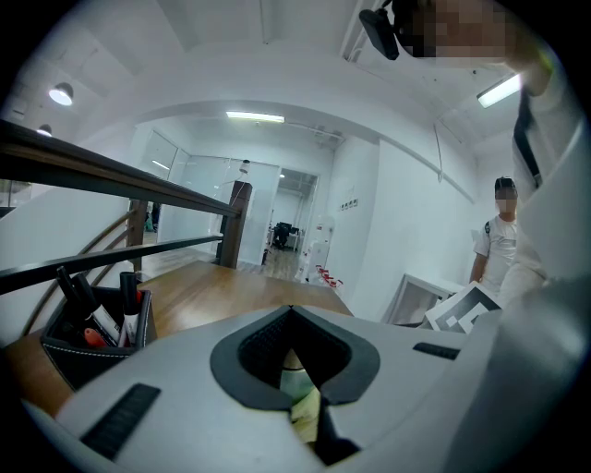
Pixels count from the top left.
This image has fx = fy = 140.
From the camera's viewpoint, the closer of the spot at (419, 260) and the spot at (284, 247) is the spot at (419, 260).
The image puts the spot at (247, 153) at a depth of 301 cm.
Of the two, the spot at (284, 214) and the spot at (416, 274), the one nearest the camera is the spot at (416, 274).
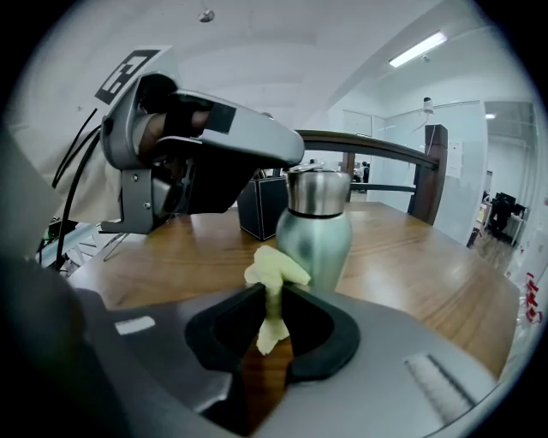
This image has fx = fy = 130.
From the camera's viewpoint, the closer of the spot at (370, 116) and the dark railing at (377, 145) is the dark railing at (377, 145).
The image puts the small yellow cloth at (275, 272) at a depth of 10 cm.
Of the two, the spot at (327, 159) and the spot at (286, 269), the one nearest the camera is the spot at (286, 269).
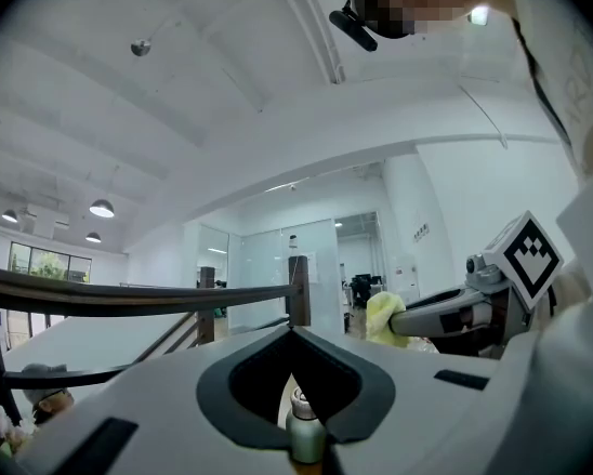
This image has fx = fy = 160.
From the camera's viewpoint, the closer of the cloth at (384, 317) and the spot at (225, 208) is the cloth at (384, 317).
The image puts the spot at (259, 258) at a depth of 410 cm.
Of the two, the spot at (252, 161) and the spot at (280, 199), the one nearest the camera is the spot at (252, 161).
